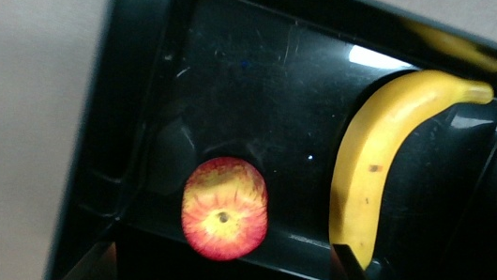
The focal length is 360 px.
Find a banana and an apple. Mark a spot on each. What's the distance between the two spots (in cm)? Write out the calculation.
Banana: pixel (416, 96), depth ~ 26.8 cm
Apple: pixel (225, 197), depth ~ 25.9 cm
Gap across the image ~ 15.9 cm
Depth gap = 26.8 - 25.9 = 0.9 cm
Distance = sqrt(gap across the image**2 + depth gap**2) = sqrt(15.9**2 + 0.9**2) = 15.9 cm
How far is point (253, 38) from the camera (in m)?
0.298
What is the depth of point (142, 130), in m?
0.316
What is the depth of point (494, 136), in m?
0.310
